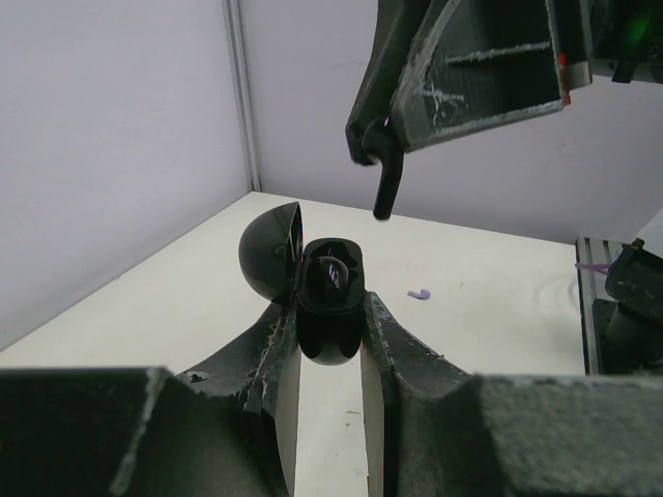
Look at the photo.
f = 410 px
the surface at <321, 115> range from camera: 87 cm
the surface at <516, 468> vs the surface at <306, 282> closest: the surface at <516, 468>
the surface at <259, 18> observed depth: 82 cm
